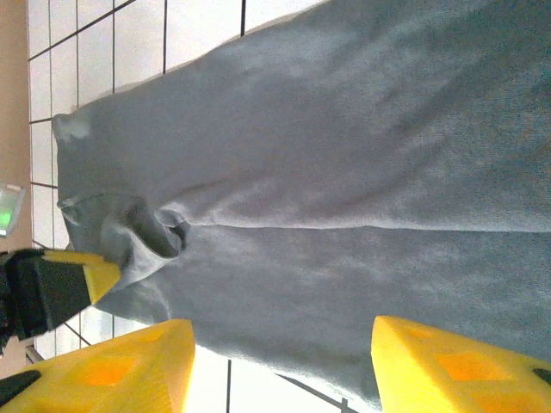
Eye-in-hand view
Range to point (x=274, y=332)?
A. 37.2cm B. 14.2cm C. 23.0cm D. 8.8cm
C
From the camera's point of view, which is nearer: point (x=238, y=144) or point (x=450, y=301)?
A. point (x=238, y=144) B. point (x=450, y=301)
B
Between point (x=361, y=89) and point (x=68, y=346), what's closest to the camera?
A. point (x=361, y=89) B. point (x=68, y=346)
A
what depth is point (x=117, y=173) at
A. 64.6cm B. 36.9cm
B
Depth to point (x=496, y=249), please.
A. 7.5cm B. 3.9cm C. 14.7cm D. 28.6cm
C
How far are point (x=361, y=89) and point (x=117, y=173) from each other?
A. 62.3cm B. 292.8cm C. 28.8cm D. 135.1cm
C
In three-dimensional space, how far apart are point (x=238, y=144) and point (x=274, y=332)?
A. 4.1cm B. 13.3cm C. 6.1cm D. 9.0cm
B
